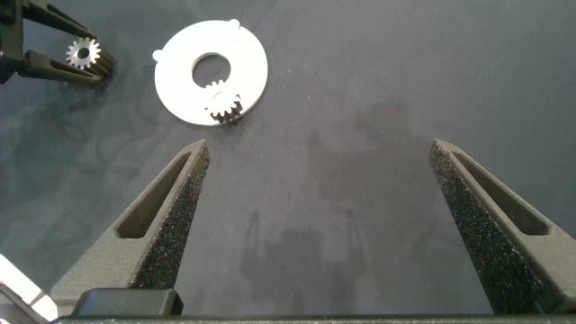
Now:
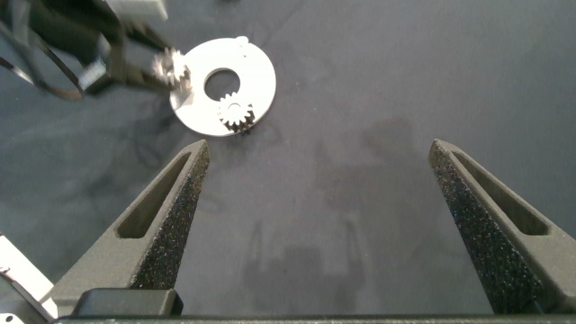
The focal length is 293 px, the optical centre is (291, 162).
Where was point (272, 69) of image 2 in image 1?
[263, 54]
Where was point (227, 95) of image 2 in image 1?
[213, 83]
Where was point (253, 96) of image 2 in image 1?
[244, 84]
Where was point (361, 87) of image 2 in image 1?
[357, 73]
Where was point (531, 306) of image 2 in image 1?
on the gripper
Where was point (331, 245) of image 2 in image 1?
[329, 239]
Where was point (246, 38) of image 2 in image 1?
[236, 21]
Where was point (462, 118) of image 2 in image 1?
[463, 104]
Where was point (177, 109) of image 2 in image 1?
[164, 98]
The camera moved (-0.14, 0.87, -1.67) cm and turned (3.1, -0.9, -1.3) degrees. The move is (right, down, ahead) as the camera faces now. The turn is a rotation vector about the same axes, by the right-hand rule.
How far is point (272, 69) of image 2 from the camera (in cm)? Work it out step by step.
Same point in image 1: (263, 54)
Lens distortion: small
With the camera's turn undone = (263, 54) rotated by (-3.1, 0.9, 1.3) degrees = (270, 71)
Parallax in x = 270 - 272 = -2 px, too small to triangulate
Depth by eye ≈ 38.6 cm
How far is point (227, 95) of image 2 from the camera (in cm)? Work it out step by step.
Same point in image 1: (213, 83)
Lens distortion: small
With the camera's turn undone = (213, 83) rotated by (-3.1, 0.9, 1.3) degrees = (220, 98)
Parallax in x = 220 - 227 = -7 px, too small to triangulate
Depth by eye ≈ 37.1 cm
